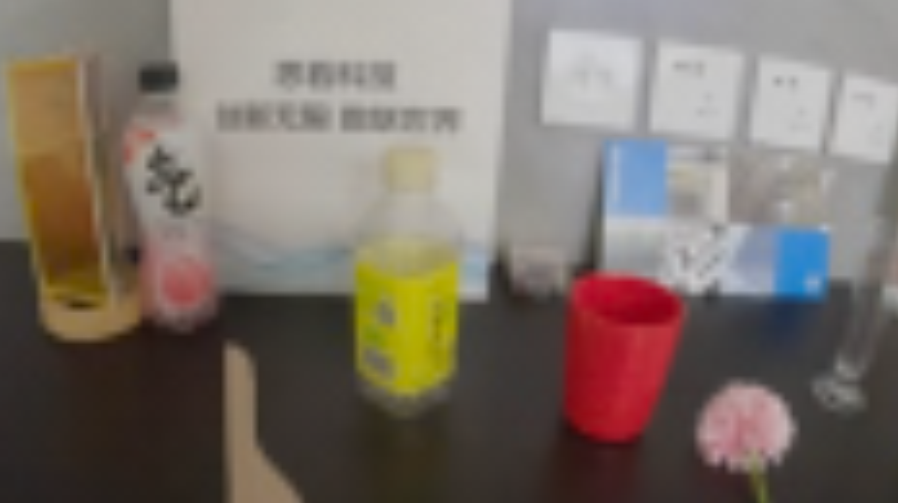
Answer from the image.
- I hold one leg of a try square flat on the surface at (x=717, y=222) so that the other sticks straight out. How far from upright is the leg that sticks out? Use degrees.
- roughly 70°
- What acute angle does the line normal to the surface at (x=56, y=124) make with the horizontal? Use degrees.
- roughly 1°
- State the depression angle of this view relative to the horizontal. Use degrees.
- roughly 24°
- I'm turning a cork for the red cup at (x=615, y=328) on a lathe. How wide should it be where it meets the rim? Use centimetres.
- roughly 6 centimeters
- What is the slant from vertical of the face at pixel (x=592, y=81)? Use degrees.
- roughly 1°
